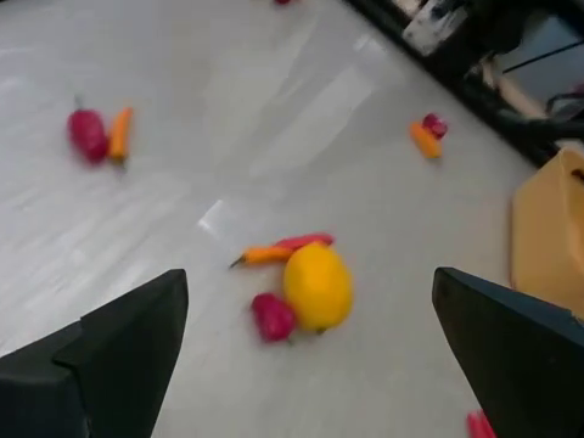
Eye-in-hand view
The distance from the camera to the thin carrot stick @ x=267, y=257 is 315 millimetres.
Out of point x=565, y=231 and point x=467, y=207, closest to the camera is point x=565, y=231.
Between point x=470, y=230 and point x=113, y=202, the one closer to the camera is point x=113, y=202.
In terms of distance to the camera, between point x=177, y=113 and point x=110, y=406 the larger belongs to point x=177, y=113.
The depth of point x=246, y=246 is 322 millimetres.
